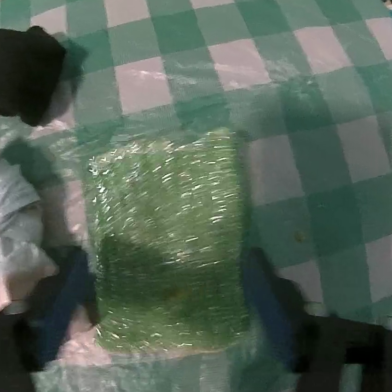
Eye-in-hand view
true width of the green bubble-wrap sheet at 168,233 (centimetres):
7.6
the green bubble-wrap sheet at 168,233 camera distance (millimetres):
143
